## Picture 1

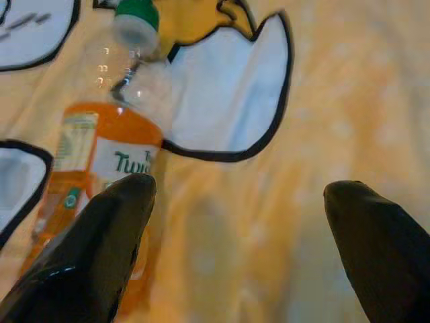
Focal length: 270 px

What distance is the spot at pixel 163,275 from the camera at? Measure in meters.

0.147 m

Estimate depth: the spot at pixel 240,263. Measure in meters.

0.142 m

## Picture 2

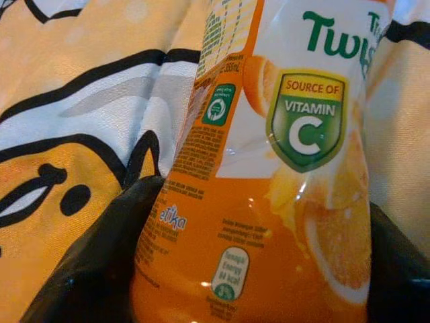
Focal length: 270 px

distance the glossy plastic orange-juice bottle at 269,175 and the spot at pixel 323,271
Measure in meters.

0.023 m

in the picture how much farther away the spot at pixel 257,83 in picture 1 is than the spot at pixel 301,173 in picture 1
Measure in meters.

0.026 m

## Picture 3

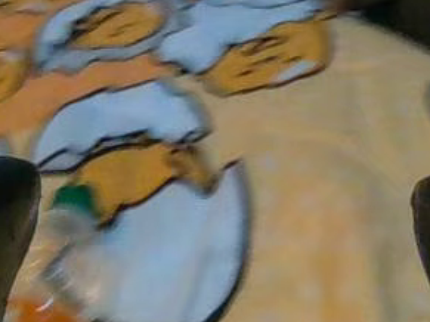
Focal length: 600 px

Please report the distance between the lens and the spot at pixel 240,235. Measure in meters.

0.351 m

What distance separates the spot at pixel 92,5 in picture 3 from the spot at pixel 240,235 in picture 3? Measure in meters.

0.436 m

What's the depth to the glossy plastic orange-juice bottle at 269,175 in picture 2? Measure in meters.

0.058 m

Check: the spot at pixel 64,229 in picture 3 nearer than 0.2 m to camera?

no

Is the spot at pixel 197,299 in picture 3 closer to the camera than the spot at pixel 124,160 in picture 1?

no

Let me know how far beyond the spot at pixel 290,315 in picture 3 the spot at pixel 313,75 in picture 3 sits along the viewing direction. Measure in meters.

0.171 m

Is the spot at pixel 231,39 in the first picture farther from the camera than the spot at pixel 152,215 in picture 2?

yes

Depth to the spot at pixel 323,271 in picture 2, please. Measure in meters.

0.057 m

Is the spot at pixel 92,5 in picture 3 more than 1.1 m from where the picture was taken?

no

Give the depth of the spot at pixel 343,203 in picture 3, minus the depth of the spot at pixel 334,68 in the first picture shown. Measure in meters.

0.183 m

